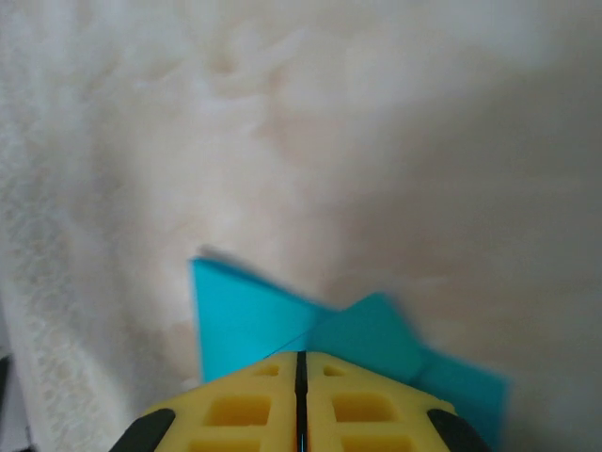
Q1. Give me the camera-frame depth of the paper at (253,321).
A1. 10.7 cm

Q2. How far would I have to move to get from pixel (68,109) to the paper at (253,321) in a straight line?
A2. 15.9 cm

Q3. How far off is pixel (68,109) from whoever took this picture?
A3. 18.7 cm

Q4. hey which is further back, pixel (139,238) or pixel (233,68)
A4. pixel (139,238)

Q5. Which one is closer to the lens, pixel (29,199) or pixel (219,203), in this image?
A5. pixel (219,203)

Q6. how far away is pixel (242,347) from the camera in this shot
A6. 11.4 cm

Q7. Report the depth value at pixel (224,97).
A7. 10.0 cm

